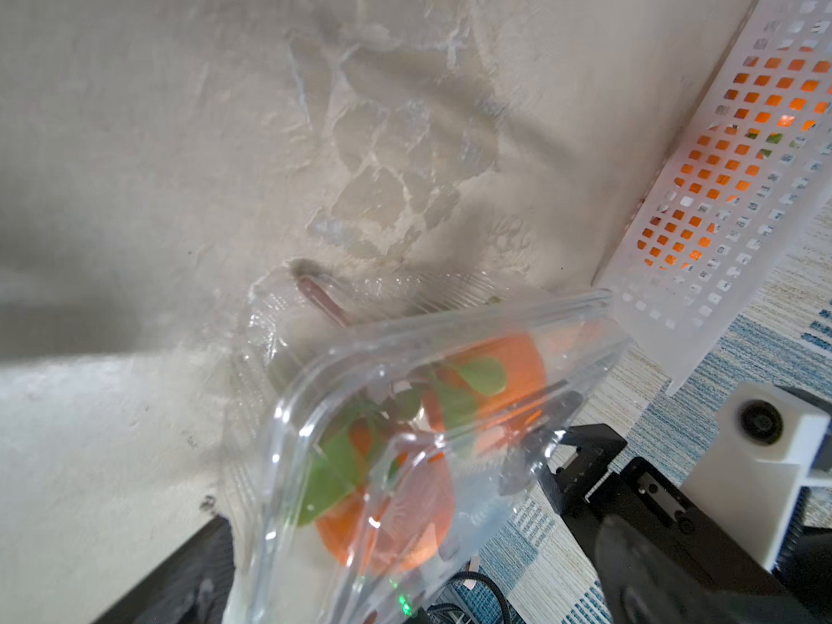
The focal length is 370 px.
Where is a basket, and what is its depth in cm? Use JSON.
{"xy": [669, 333], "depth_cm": 30.4}
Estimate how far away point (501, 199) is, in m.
0.18
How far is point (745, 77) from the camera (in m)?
0.27
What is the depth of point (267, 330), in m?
0.12
